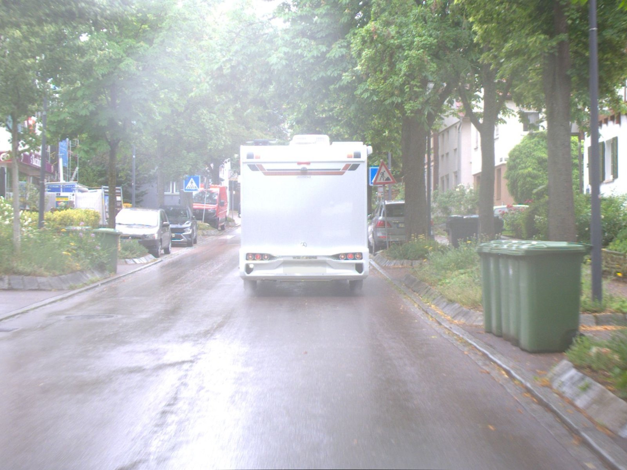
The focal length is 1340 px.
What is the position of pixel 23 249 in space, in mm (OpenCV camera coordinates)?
(-5504, 266, 25524)

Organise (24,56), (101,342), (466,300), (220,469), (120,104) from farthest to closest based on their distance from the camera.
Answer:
(120,104)
(24,56)
(466,300)
(101,342)
(220,469)

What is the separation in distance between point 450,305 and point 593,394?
10.5 meters

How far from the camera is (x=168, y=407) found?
10.4 metres

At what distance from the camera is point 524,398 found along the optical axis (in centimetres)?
1055

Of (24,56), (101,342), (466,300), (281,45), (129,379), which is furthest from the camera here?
(281,45)

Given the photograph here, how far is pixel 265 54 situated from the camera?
34211 mm

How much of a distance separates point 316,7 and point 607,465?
91.8 feet

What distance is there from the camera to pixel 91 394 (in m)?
10.9

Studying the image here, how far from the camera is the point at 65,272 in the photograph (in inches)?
1001

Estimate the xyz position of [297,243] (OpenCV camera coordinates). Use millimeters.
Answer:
(-274, 149, 22818)

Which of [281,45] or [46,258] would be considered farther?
[281,45]

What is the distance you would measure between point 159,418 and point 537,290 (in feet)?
15.3

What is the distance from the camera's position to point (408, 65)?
27253 mm

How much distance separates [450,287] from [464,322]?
10.8 ft

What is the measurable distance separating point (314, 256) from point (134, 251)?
1507cm

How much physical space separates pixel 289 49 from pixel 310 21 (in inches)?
38.5

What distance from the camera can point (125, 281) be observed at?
28.8 meters

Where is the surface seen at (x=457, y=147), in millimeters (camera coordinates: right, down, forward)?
(7741, -4660, 71974)

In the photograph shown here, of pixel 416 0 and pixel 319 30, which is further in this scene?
pixel 319 30

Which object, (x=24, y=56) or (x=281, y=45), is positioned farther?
(x=281, y=45)

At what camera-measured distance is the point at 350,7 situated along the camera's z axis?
34.0 meters

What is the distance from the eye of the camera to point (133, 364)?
43.9 feet
